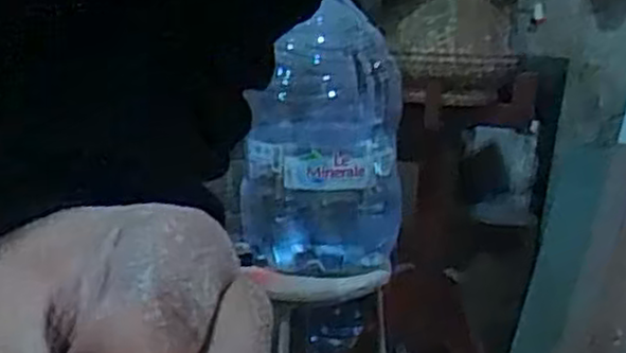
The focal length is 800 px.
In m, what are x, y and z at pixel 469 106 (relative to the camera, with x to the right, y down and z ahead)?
(0.325, -0.146, 1.677)

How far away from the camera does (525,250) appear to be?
215.8 cm

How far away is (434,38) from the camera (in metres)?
1.587

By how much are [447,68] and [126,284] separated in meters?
1.593

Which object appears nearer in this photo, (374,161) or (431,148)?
(374,161)

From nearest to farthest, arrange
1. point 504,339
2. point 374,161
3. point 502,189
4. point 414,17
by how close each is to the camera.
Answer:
point 374,161
point 414,17
point 504,339
point 502,189

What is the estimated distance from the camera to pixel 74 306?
0.568ft

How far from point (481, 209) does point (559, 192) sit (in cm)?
27.5

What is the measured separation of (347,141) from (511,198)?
125.6 centimetres

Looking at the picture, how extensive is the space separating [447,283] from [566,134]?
831mm

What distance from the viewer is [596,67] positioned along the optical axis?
2.212 meters

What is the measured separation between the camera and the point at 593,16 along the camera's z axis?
2251 millimetres

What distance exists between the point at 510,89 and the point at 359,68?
0.617 m

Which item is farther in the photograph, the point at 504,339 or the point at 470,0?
the point at 504,339

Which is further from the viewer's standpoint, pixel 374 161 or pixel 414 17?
pixel 414 17

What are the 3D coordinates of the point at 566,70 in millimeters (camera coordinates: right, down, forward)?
(723, -304, 2321)

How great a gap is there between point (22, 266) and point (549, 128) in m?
2.245

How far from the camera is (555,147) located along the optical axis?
7.372 feet

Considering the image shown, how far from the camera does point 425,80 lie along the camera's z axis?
1574 millimetres

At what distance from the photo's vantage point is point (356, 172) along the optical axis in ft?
3.811

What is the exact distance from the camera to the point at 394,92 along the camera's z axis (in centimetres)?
119.9

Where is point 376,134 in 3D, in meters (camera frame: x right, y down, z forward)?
(0.093, -0.062, 1.177)

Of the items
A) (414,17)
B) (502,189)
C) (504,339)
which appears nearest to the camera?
(414,17)
